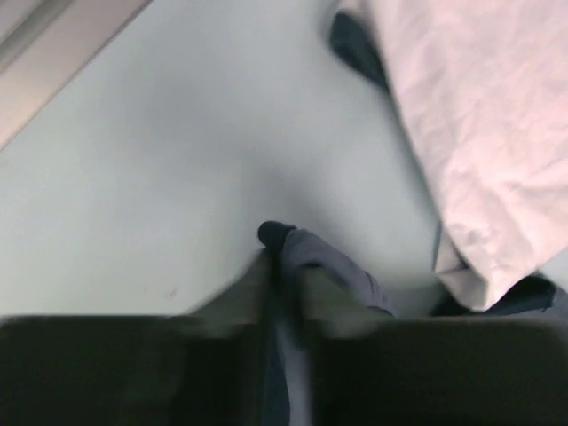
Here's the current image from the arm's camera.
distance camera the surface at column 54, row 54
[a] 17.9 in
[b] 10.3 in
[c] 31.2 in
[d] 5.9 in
[d]
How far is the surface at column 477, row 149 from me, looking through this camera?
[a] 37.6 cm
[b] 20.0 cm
[b]
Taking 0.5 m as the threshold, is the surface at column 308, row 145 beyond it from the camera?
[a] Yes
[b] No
[b]
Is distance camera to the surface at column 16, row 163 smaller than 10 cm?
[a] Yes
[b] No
[b]
